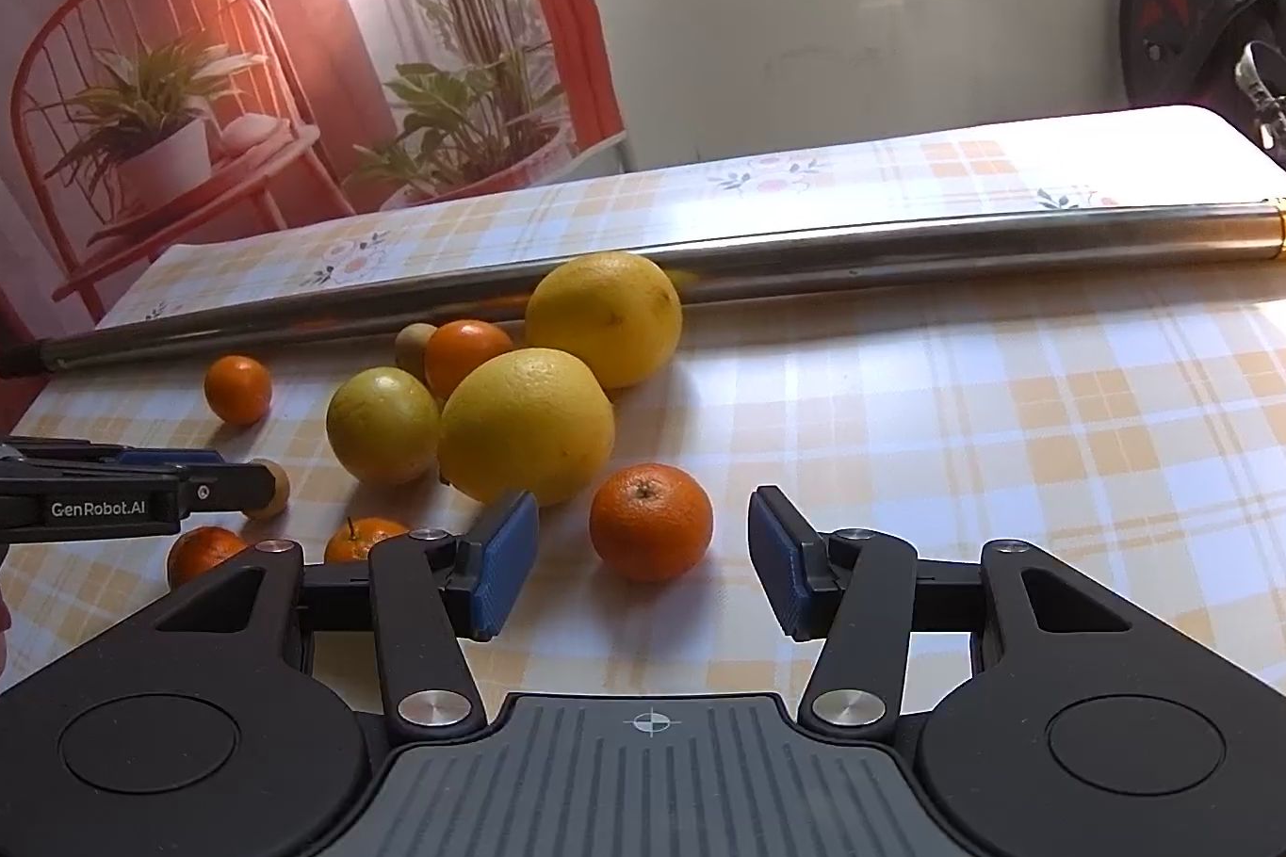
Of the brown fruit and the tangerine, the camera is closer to the tangerine.
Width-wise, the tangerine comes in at 4 cm.
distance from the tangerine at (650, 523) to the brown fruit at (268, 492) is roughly 17 cm
